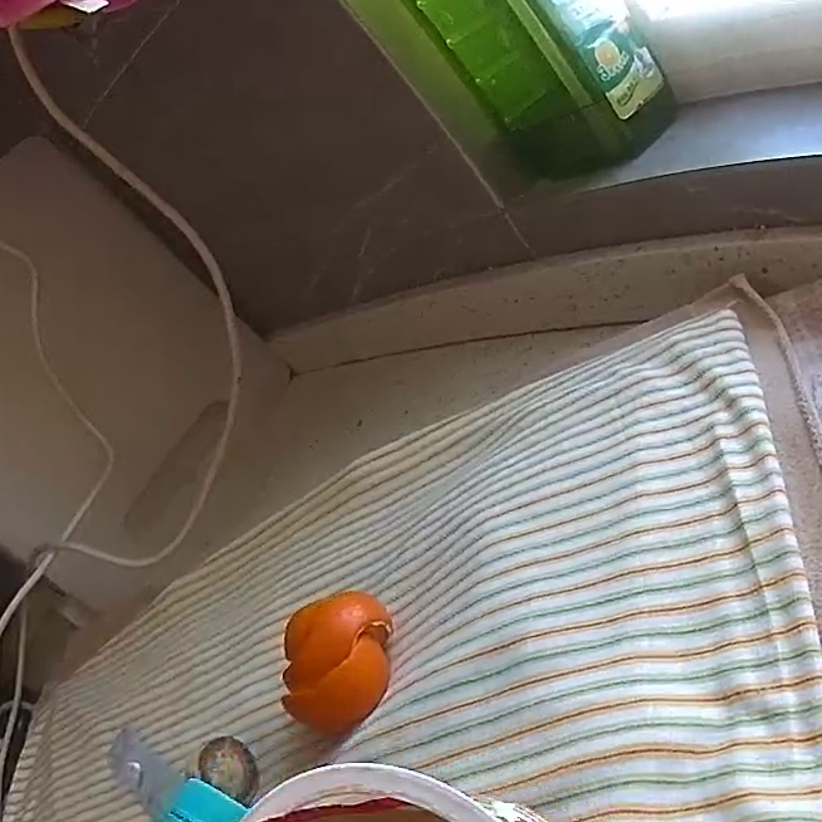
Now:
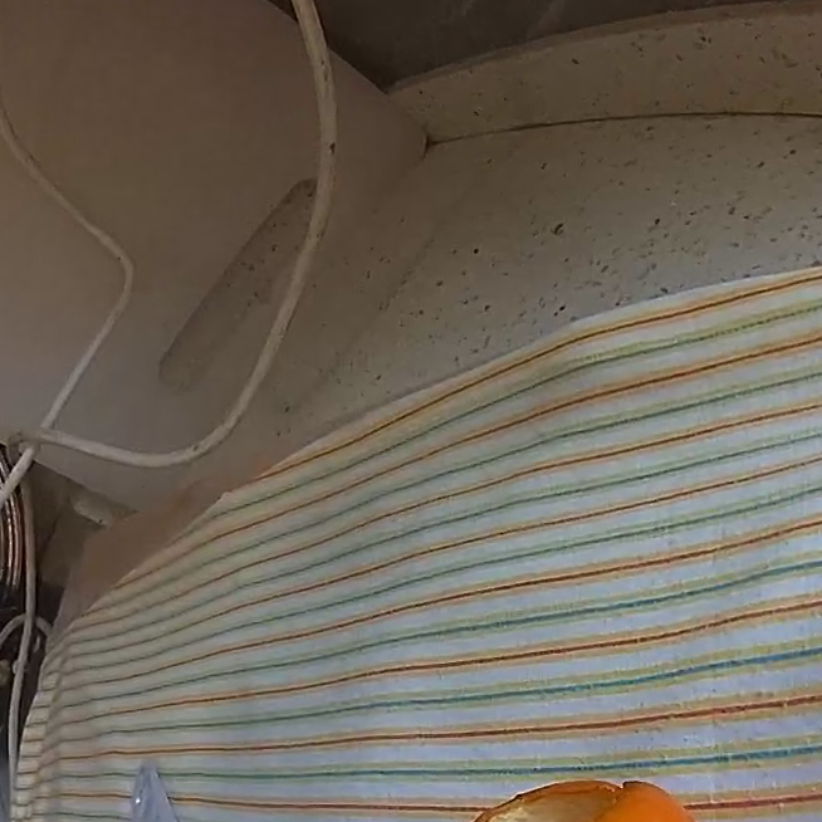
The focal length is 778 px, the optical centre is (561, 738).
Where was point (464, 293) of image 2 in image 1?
[309, 465]
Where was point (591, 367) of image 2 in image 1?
[359, 481]
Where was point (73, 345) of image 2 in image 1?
[72, 499]
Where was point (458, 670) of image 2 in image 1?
hidden
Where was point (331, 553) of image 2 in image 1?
[238, 591]
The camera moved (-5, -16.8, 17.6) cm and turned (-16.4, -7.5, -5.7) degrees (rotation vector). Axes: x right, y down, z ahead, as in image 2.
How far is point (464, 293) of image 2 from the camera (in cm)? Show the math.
Same point in image 1: (309, 465)
Lens distortion: too large to triangulate
Depth ~ 27.4 cm
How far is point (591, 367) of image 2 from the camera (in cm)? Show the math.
Same point in image 1: (359, 481)
Lens distortion: too large to triangulate
Depth ~ 18.7 cm
